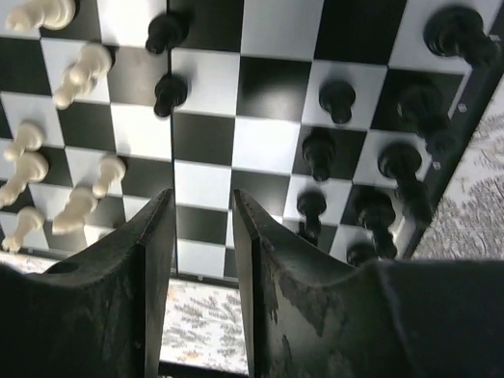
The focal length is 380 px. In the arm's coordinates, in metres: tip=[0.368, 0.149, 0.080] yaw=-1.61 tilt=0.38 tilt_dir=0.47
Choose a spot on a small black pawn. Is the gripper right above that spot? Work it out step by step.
Small black pawn: at (337, 94)
Where the gripper would land: (221, 136)
Offset right in the image ~ 0.051 m
Offset up in the image ~ 0.030 m
Image right, in the arm's axes = (cos(yaw), sin(yaw)) = (cos(-1.61), sin(-1.61)) = (-0.039, -0.999)
Image up, in the arm's axes = (-sin(yaw), cos(yaw)) = (0.999, -0.039)
Move = offset right * image right + offset up * image up = 0.051 * (-0.039, -0.999) + 0.030 * (0.999, -0.039) = (0.028, -0.052) m
Target = tip + move = (0.368, 0.149) + (0.028, -0.052) = (0.396, 0.097) m
Length of the move = sqrt(0.028**2 + (-0.052)**2) = 0.059 m
Lined up (within 0.02 m)? 0.059 >= 0.02, so no
